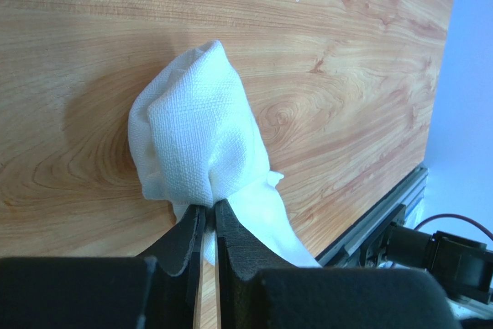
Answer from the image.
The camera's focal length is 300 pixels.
Sideways distance, fingertips to the white soft cloth napkin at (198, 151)? Tell me briefly.

0.5 centimeters left, approximately.

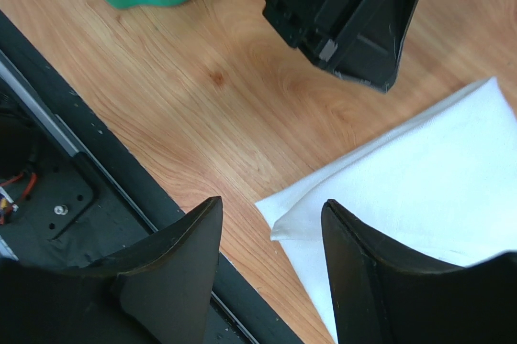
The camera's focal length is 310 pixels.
Sideways distance, fingertips to the cloth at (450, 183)? Tell me briefly.

16.1 centimeters right, approximately.

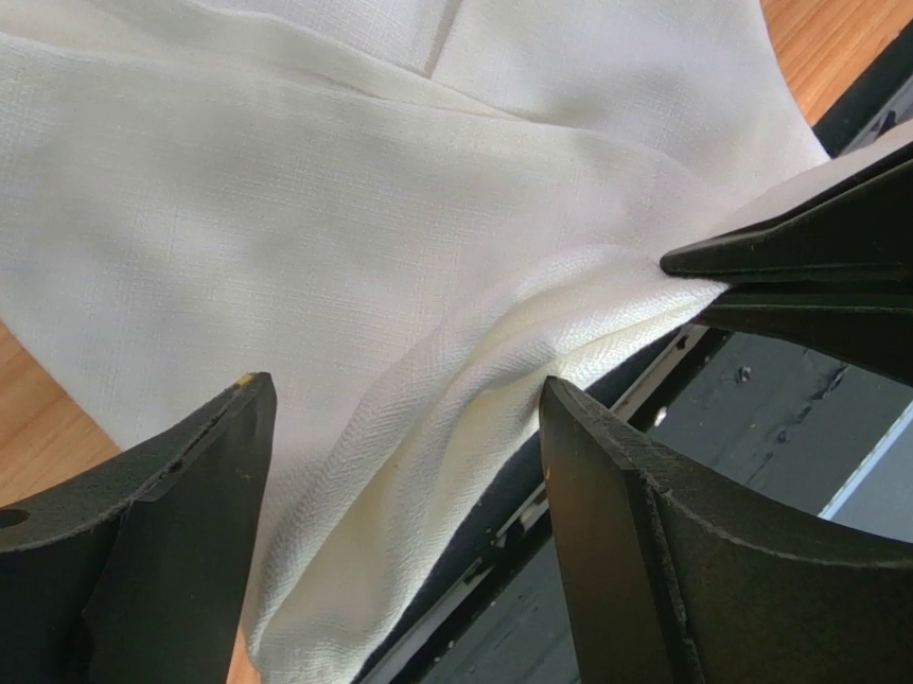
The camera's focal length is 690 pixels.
Sideways distance, fingertips to the cloth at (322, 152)? Tell me briefly.

2.2 centimeters left, approximately.

